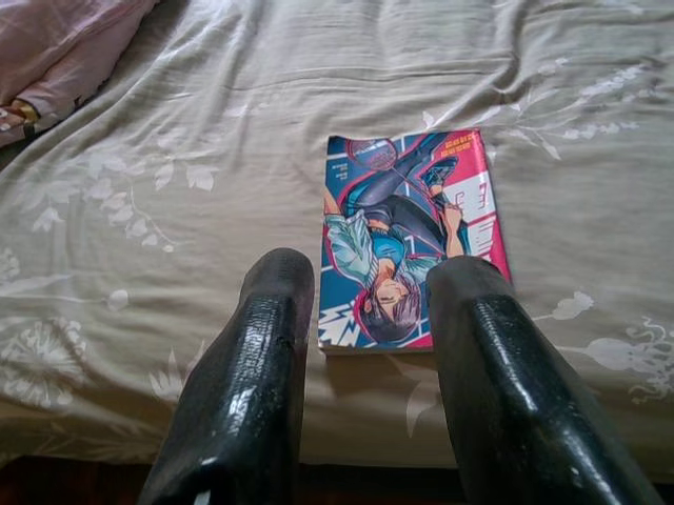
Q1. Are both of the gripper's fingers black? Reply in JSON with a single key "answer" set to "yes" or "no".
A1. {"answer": "yes"}

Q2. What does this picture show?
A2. Two shiny black gripper fingers reach over a colourful comic book lying on a pale bedsheet with a floral pattern.

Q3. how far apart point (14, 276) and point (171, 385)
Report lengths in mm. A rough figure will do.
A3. 212

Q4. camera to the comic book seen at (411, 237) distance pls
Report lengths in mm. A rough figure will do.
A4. 360

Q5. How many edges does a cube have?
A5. Twelve edges

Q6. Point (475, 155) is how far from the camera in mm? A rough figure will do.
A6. 392

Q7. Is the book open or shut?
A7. The book is shut.

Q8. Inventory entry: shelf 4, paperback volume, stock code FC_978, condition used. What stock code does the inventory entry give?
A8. The stock code is FC_978.

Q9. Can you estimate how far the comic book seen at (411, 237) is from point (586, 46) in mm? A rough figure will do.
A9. 316

